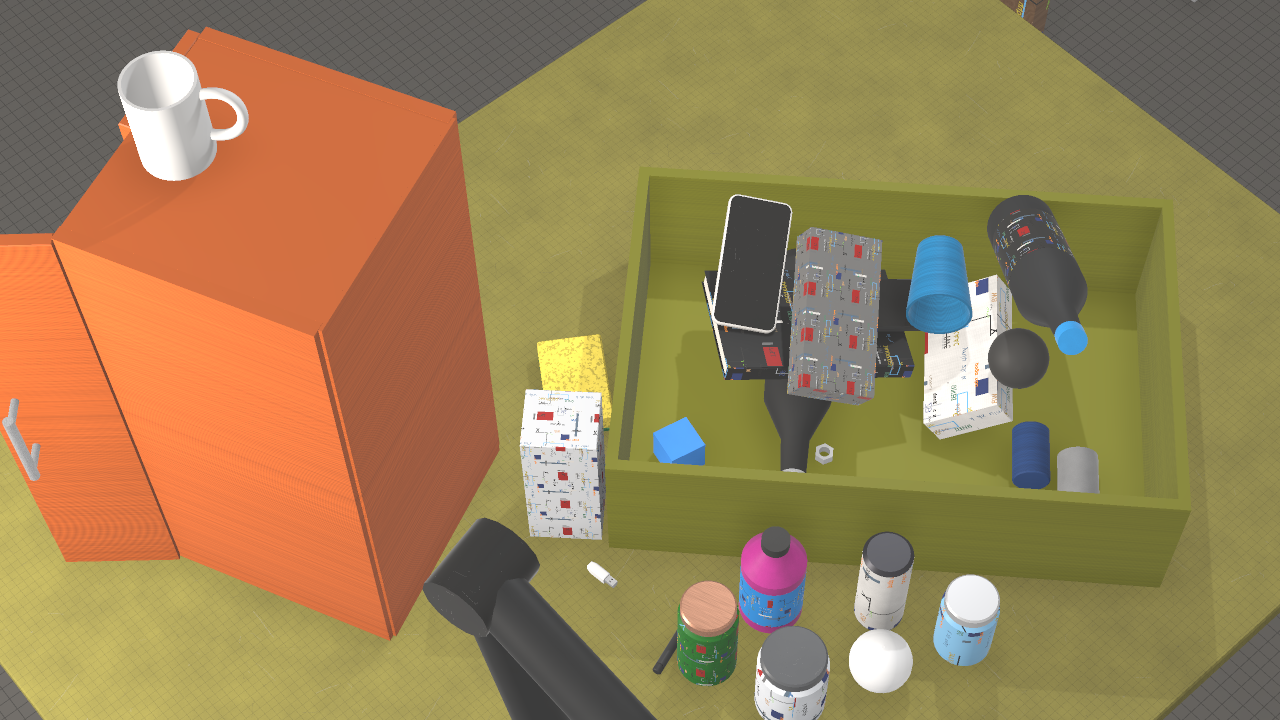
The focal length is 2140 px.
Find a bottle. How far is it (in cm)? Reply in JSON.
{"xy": [1040, 268], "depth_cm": 222.8}
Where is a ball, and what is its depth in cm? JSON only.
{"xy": [880, 661], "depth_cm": 220.6}
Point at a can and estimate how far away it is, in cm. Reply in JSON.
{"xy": [883, 581], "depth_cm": 219.4}
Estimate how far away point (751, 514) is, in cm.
226.6
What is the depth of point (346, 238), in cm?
186.7
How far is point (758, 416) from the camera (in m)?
2.443
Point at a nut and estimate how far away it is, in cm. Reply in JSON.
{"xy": [824, 449], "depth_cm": 241.2}
